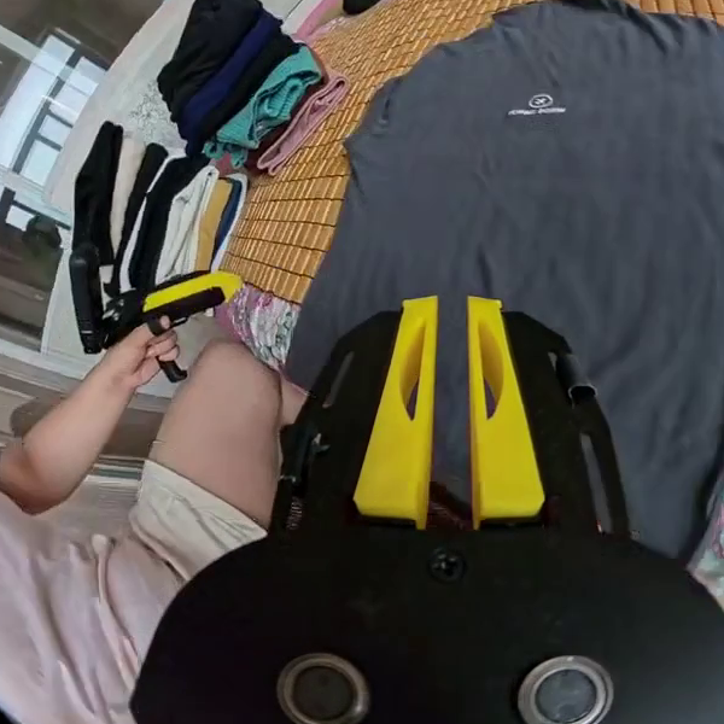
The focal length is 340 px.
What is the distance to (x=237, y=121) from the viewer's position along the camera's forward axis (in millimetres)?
487

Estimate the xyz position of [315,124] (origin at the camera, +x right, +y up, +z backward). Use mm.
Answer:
(-108, 424, -528)

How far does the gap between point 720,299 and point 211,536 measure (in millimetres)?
518

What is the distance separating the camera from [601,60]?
0.614 feet

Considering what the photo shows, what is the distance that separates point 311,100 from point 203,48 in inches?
9.64

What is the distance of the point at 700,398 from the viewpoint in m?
0.133

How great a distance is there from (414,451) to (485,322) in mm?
47

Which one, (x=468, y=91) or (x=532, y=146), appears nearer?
(x=532, y=146)

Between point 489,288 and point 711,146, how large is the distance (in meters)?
0.219

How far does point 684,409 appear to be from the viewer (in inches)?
5.52

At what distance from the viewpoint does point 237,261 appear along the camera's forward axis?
61.9cm

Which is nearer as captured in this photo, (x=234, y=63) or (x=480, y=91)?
(x=480, y=91)

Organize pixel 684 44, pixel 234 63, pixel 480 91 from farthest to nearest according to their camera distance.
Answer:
pixel 234 63, pixel 480 91, pixel 684 44

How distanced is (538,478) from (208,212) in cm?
73.4

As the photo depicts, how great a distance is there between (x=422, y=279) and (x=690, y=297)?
220 millimetres

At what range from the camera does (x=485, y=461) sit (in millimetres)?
66

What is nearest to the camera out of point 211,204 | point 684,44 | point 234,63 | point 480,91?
point 684,44

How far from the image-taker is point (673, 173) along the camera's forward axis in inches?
5.73

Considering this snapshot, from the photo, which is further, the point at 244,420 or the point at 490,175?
the point at 244,420

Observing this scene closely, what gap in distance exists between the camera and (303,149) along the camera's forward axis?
0.545m

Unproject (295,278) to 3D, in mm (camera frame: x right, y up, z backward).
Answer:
(-94, 110, -452)

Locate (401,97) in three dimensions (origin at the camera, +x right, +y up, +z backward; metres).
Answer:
(0.035, 0.349, -0.361)

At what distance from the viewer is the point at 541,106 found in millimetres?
234
